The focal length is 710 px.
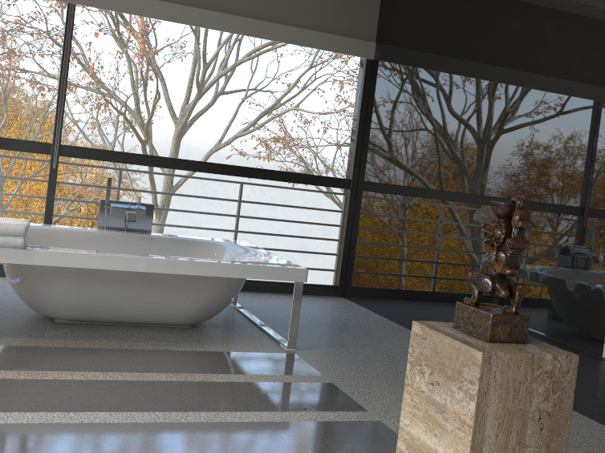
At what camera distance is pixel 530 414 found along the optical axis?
1.78 meters

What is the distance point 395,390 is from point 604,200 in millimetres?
1475

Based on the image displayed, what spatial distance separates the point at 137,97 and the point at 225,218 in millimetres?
9818

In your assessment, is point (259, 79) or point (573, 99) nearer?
point (573, 99)

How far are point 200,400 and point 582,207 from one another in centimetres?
226

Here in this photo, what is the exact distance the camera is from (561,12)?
4.15 meters

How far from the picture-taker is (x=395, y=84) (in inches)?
234

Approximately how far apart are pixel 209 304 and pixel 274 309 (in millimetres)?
1203

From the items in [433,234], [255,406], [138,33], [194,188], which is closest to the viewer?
[255,406]

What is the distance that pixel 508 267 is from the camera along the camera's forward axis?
186cm

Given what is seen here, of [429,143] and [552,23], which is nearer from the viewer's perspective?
[552,23]

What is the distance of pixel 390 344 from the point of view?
4.87m

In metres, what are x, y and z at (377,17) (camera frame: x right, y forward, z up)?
(0.68, 6.36, 1.89)

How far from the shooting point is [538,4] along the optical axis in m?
4.35

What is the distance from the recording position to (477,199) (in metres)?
4.78

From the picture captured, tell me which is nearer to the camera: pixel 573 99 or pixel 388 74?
pixel 573 99

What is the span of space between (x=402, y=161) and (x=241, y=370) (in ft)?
8.56

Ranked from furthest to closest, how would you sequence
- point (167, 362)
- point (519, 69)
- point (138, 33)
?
point (138, 33)
point (519, 69)
point (167, 362)

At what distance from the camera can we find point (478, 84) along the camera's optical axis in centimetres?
486

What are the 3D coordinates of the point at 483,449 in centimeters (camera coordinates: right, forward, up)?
(43, 174, -53)

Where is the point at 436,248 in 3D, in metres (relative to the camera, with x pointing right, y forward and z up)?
(0.97, 5.19, -0.15)

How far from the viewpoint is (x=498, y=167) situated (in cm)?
459

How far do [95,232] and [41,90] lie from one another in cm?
1137
